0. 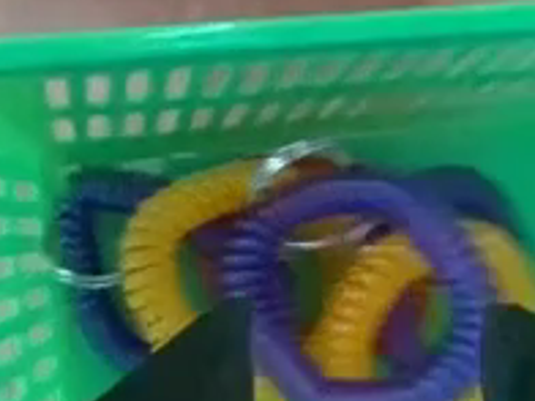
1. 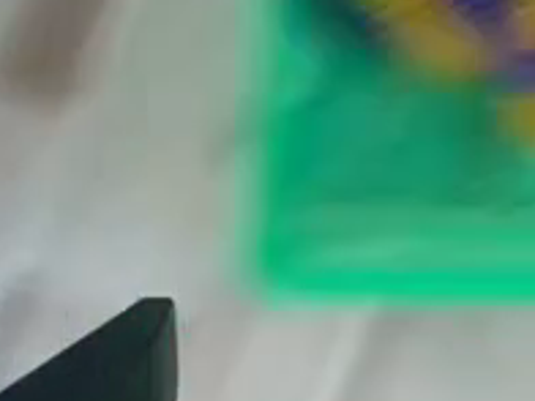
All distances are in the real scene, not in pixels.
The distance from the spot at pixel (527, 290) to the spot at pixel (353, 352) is 7 cm.
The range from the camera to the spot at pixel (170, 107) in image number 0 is 17 cm.
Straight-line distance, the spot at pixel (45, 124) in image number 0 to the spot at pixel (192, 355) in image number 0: 9 cm.
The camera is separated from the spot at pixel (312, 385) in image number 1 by 23 cm.
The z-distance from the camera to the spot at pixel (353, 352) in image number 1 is 23 cm.
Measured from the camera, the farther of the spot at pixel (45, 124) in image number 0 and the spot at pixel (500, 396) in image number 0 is the spot at pixel (45, 124) in image number 0.
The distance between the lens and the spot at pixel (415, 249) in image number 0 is 17 cm.
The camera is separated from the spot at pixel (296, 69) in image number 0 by 16 cm.
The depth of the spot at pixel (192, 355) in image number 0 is 9 cm.
